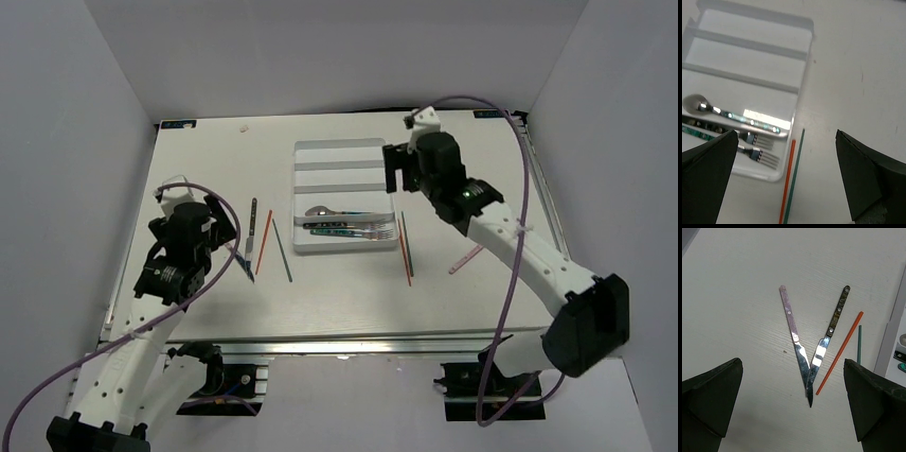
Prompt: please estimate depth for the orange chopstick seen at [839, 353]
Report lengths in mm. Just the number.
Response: 352

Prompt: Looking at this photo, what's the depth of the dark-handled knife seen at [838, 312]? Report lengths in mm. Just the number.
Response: 362

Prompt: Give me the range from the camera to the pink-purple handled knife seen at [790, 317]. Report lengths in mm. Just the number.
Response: 351

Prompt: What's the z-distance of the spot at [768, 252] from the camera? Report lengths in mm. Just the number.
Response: 376

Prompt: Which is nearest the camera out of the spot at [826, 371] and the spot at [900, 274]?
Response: spot at [826, 371]

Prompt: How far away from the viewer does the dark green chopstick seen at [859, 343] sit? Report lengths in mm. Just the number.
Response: 360

